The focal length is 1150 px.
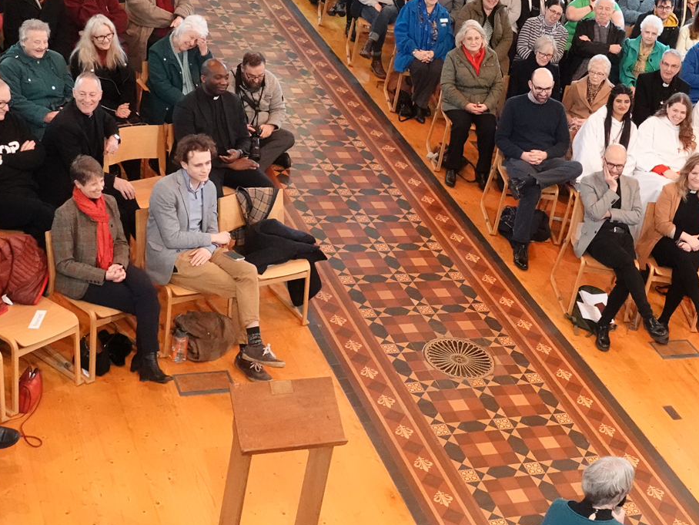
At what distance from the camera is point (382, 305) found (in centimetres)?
711

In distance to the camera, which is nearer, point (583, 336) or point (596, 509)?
point (596, 509)

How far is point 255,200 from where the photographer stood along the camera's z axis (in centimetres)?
654

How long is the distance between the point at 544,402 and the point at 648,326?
3.78 feet

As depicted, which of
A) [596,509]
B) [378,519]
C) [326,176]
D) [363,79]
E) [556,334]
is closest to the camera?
[596,509]

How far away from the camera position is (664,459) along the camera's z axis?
6193 millimetres

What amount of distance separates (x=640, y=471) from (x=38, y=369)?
10.4ft

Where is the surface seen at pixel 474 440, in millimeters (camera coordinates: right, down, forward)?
(667, 949, 6112)

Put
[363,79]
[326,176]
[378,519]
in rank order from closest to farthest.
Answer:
[378,519], [326,176], [363,79]

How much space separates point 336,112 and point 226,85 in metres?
2.31

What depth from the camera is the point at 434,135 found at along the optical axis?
9274 millimetres

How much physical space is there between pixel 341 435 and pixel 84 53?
3.87 m

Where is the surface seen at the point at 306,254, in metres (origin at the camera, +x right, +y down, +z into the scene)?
(-0.24, -0.04, 6.61)

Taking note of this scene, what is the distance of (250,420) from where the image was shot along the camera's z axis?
173 inches

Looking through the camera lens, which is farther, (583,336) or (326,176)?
(326,176)

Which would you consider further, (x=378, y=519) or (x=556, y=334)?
(x=556, y=334)

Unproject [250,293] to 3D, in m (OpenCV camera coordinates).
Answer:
(-0.53, 0.17, 6.28)

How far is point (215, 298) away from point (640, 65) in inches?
177

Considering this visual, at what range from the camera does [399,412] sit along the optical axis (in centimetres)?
624

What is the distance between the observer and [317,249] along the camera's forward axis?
662cm

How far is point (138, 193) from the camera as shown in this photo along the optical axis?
264 inches

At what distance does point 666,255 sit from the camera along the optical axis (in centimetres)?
729

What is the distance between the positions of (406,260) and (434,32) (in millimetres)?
2477
